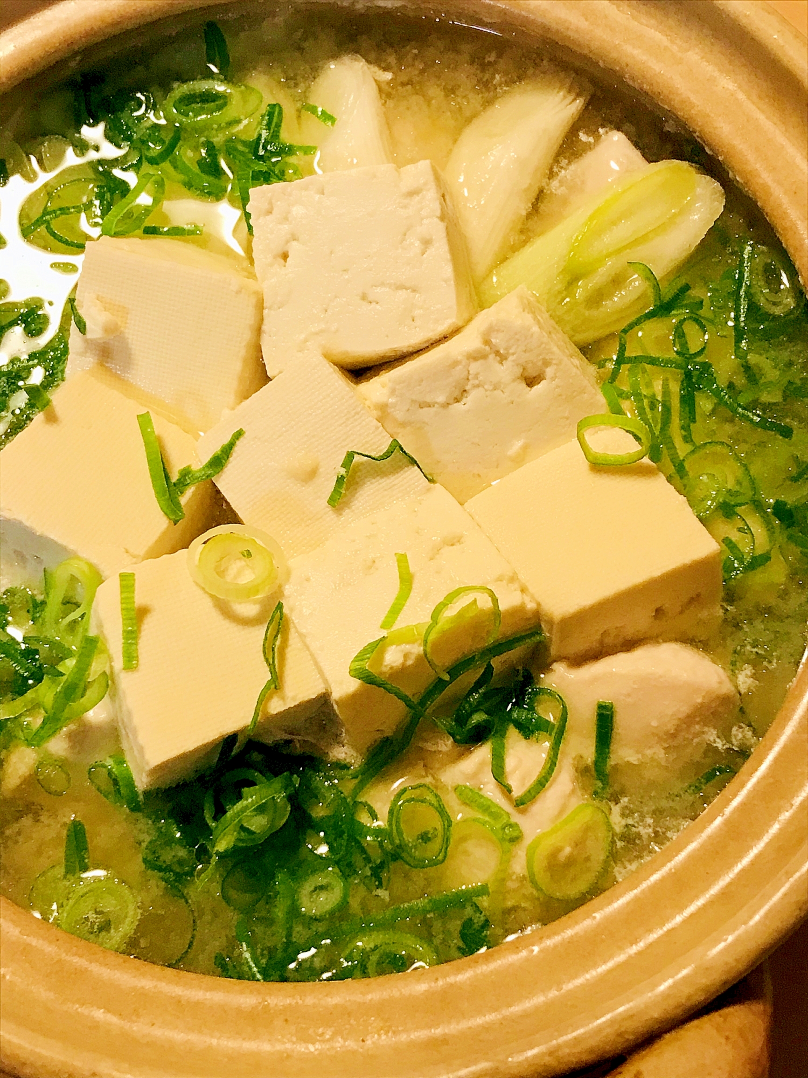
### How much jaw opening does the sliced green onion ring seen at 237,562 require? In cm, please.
~1.9 cm

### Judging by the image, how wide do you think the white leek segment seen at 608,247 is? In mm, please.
~26 mm

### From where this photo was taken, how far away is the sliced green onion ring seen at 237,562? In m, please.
~0.234 m

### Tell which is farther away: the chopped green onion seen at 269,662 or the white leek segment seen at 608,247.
the white leek segment

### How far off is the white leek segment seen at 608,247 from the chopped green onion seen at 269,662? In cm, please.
~11.7 cm

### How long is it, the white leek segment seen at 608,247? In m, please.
~0.056 m

